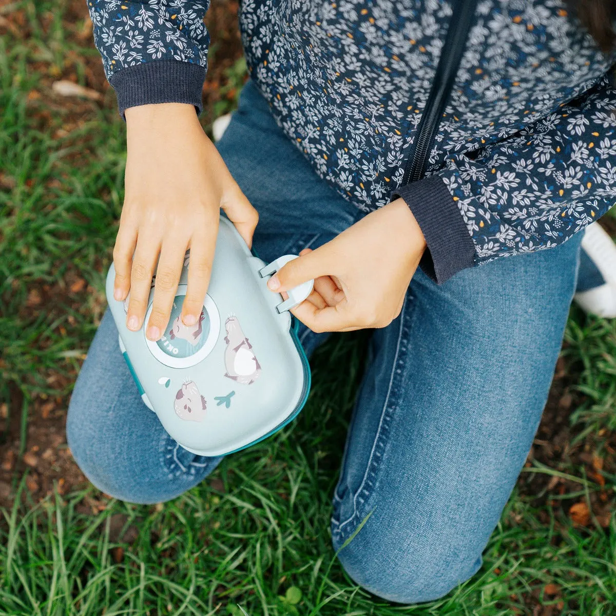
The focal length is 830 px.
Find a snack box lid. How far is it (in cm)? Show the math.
Position in the image: (220, 357)
Edge pixels: (216, 455), (222, 216)
Apparent size = sqrt((222 - 216)^2 + (455 - 216)^2) = 239 px
Real size ≈ 15.8 cm
Distance = focal length * real size / apparent size = 830 * 15.8 / 239 = 54.9 cm
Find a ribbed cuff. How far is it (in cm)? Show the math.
Position in the image: (438, 227)
Edge pixels: (421, 180), (456, 273)
Apparent size = sqrt((456 - 421)^2 + (273 - 180)^2) = 99 px
Real size ≈ 6.4 cm
Distance = focal length * real size / apparent size = 830 * 6.4 / 99 = 53.7 cm
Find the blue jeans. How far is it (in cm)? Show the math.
Position in the image: (403, 403)
Edge pixels: (96, 333), (536, 422)
Apparent size = sqrt((536 - 96)^2 + (422 - 333)^2) = 449 px
Real size ≈ 33.3 cm
Distance = focal length * real size / apparent size = 830 * 33.3 / 449 = 61.6 cm
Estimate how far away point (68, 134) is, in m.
0.819
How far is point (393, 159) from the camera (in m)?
0.549
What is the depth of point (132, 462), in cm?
62.8
